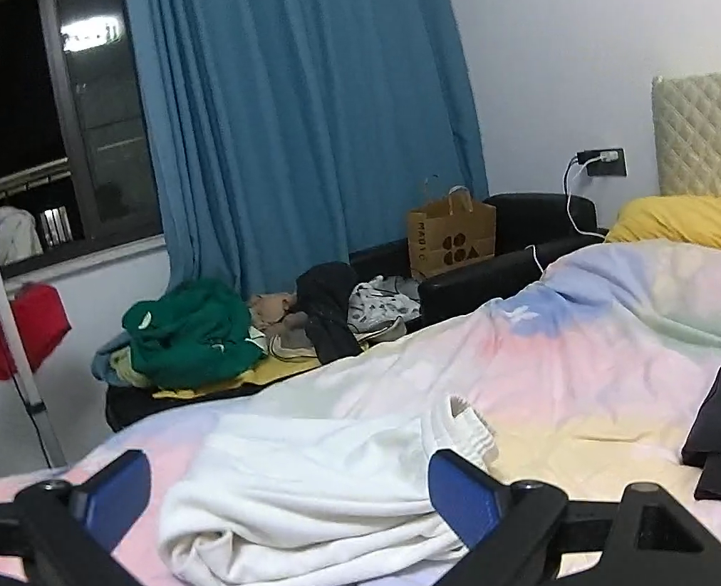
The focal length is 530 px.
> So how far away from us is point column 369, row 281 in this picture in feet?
6.5 ft
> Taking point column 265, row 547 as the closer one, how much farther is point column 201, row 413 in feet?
0.8 ft
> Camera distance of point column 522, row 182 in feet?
6.7 ft
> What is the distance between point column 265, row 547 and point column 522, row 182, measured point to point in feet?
6.2 ft
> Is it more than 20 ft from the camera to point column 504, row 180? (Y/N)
N
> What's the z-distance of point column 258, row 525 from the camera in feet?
1.4 ft
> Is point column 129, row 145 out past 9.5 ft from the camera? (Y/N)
N
